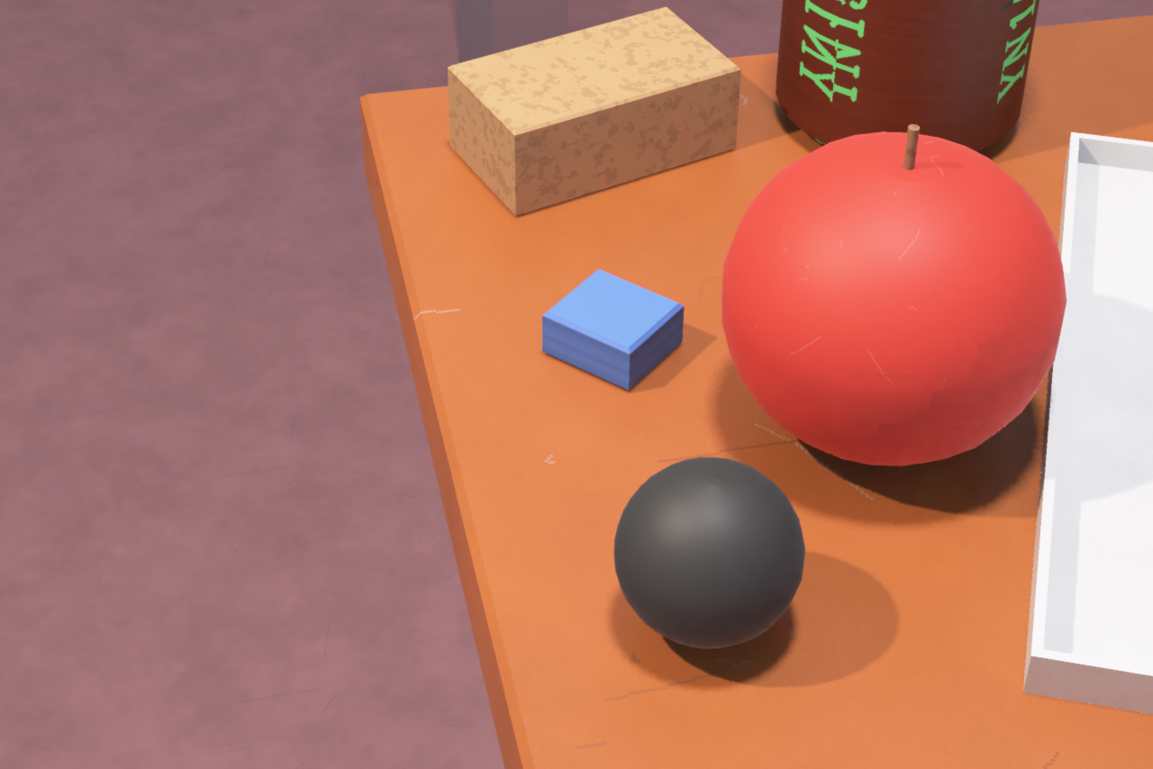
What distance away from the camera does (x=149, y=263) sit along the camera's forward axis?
2.13 metres

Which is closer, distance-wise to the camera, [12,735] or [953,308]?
[953,308]

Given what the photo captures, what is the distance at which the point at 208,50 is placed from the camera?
246.5 cm

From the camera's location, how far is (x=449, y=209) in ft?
1.85

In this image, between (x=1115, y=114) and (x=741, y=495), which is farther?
(x=1115, y=114)

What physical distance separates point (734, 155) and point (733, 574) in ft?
0.66

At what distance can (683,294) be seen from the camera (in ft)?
1.75

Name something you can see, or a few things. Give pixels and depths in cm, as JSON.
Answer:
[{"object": "block", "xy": [612, 329], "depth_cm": 50.1}, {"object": "box", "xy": [593, 109], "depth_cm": 55.2}]

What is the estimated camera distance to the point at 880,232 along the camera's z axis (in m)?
0.44

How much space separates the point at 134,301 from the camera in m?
2.08

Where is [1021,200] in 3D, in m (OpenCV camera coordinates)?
(0.098, -0.040, 0.454)

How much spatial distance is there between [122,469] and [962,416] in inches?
59.97

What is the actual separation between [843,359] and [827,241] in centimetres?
2.5

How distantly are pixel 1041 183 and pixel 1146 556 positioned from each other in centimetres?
15.2

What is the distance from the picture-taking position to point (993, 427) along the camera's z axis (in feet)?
1.50

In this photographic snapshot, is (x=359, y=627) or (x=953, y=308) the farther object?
(x=359, y=627)

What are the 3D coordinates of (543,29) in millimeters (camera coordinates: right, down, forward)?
(-34, -371, 2160)

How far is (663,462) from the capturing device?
483mm
